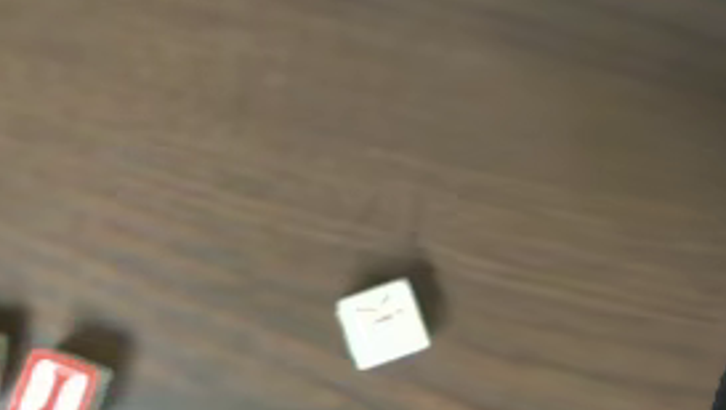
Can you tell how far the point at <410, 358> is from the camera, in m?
0.401 m.
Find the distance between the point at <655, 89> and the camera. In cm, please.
43.3 cm.
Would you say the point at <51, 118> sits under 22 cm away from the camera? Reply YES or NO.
NO.
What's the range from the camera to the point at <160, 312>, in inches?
15.6 in.
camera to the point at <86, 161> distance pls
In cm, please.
40.7 cm.
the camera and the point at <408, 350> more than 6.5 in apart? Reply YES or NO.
YES.
